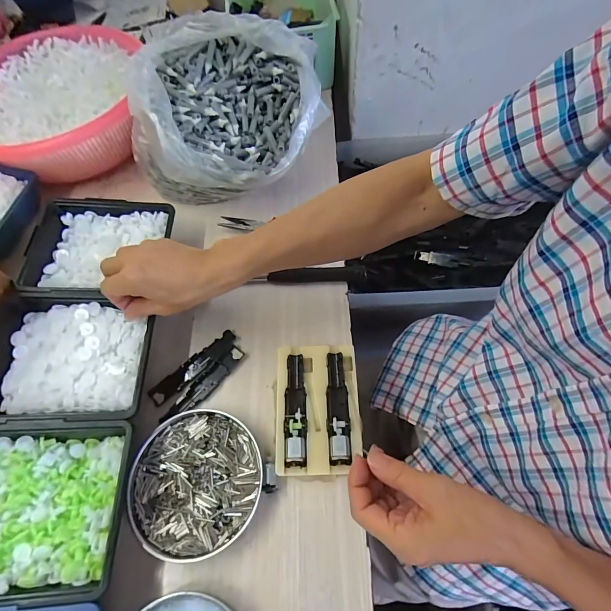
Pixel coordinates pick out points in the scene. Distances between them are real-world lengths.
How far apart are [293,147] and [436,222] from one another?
232mm

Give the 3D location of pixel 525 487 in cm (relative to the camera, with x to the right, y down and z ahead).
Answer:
(21.5, 17.8, 33.2)

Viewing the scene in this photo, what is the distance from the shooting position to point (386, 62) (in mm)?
587

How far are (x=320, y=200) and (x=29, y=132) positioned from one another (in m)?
0.496

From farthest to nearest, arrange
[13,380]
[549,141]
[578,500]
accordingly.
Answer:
[13,380]
[578,500]
[549,141]

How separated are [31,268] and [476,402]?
0.551m

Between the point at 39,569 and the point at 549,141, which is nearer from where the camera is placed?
the point at 549,141

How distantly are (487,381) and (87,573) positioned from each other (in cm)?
42.0

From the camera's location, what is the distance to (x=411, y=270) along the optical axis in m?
0.662

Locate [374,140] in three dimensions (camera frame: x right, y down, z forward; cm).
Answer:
(13.7, -32.7, 70.1)

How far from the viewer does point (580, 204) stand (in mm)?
237

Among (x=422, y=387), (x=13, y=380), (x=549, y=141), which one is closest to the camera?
(x=549, y=141)

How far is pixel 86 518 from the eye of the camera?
1.058 feet

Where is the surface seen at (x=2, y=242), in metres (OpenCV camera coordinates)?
(-0.444, -0.091, 0.520)

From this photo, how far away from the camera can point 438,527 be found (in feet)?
0.816

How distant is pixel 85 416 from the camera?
351 mm

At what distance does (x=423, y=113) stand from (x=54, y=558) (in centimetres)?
81.6

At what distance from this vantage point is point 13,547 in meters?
0.304

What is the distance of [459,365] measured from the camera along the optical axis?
0.440 metres

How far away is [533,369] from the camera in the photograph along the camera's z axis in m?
0.338

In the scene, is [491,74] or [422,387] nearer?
[422,387]

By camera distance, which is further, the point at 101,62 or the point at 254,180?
the point at 101,62

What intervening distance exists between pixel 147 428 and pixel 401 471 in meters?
0.281
